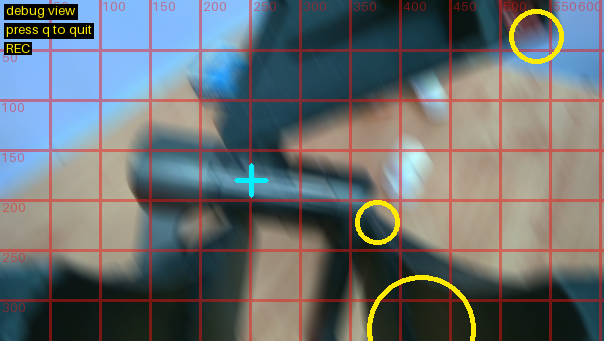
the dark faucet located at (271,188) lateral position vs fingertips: Left by 1.2 cm
